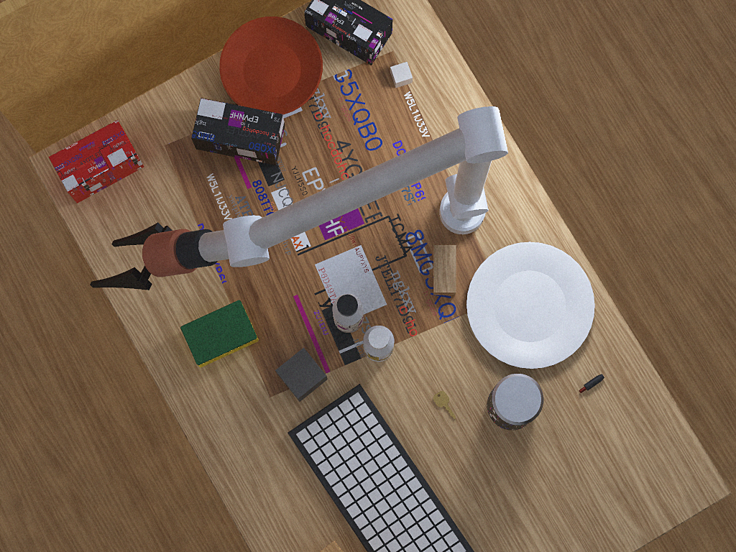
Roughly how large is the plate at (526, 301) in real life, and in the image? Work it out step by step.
Real size ≈ 19.0 cm
Endpoints: (485, 260), (575, 350)
Apparent size = √((575 - 485)² + (350 - 260)²) = 127 px
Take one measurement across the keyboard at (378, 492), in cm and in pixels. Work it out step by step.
Real size ≈ 12.9 cm
Endpoints: (344, 516), (416, 467)
Apparent size = √((416 - 344)² + (516 - 467)²) = 87 px
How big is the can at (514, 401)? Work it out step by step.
Real size ≈ 9.0 cm
Endpoints: (494, 422), (536, 380)
Apparent size = √((536 - 494)² + (422 - 380)²) = 59 px
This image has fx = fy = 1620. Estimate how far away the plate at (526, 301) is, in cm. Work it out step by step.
Depth = focal length × real size / apparent size = 1620 × 19.0 / 127 = 242.4 cm
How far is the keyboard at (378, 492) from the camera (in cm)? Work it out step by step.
Depth = focal length × real size / apparent size = 1620 × 12.9 / 87 = 240.2 cm
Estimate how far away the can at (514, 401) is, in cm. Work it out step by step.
Depth = focal length × real size / apparent size = 1620 × 9.0 / 59 = 247.1 cm
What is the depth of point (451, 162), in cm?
201.5
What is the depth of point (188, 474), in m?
3.331
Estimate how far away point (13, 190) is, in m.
3.431
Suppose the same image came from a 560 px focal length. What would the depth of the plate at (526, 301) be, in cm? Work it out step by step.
Depth = focal length × real size / apparent size = 560 × 19.0 / 127 = 83.8 cm
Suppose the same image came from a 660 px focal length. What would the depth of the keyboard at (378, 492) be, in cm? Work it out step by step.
Depth = focal length × real size / apparent size = 660 × 12.9 / 87 = 97.9 cm
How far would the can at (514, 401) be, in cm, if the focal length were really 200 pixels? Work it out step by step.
Depth = focal length × real size / apparent size = 200 × 9.0 / 59 = 30.5 cm
